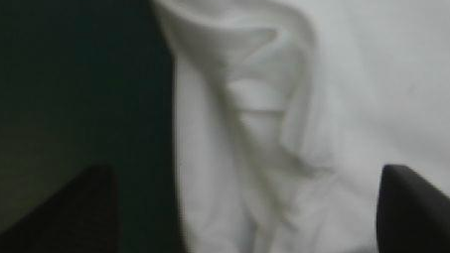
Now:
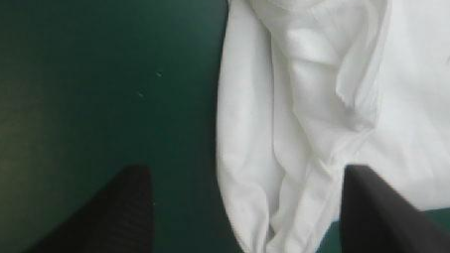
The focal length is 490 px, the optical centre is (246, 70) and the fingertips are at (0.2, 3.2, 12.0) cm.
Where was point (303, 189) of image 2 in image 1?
[272, 242]
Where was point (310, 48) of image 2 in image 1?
[254, 97]
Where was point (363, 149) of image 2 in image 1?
[333, 192]
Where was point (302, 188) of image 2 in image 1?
[271, 240]
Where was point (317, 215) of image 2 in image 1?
out of view
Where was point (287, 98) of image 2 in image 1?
[245, 148]
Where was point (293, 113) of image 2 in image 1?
[254, 163]
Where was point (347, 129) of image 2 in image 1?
[305, 176]
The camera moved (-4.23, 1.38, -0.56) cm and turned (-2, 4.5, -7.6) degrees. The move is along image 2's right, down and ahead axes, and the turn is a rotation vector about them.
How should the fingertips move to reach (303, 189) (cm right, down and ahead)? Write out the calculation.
In image 1: (272, 242)
Lens distortion: small
Corrected for the turn = (272, 242) rotated by (2, -4.5, 7.6) degrees = (212, 223)
Shift in x = 212 - 303 = -91 px
Pixels from centre = 212 - 246 = -34 px
Depth = (focal length × move right - pixels from centre × move ahead) / shift = (490 × (-4.23) - (-34) × (-0.56)) / (-91) = (-2072.7 - 19.04) / (-91) = -2091.74 / (-91) = 23.0 cm
Right of the camera = (x - centre x) × depth / focal length = (303 - 246) × 23.0 / 490 = 2.7 cm
Down from the camera = (y - centre y) × depth / focal length = (189 - 70) × 23.0 / 490 = 5.6 cm
From the fingertips = (right, down, depth) - fingertips = (2.7, 5.6, 23.0) - (0.2, 3.2, 12.0) = (2.5, 2.4, 11.0) cm
Is that point where the fingertips would close? no
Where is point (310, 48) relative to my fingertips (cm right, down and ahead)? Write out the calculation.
In image 1: (254, 97)
Lens distortion: small
Corrected for the turn = (254, 97) rotated by (2, -4.5, 7.6) degrees = (213, 78)
Shift in x = 213 - 310 = -97 px
Pixels from centre = 213 - 246 = -33 px
Depth = (focal length × move right - pixels from centre × move ahead) / shift = (490 × (-4.23) - (-33) × (-0.56)) / (-97) = (-2072.7 - 18.48) / (-97) = -2091.18 / (-97) = 21.6 cm
Right of the camera = (x - centre x) × depth / focal length = (310 - 246) × 21.6 / 490 = 2.8 cm
Down from the camera = (y - centre y) × depth / focal length = (48 - 70) × 21.6 / 490 = -1.0 cm
From the fingertips = (right, down, depth) - fingertips = (2.8, -1.0, 21.6) - (0.2, 3.2, 12.0) = (2.6, -4.2, 9.6) cm
Is that point where the fingertips would close? no
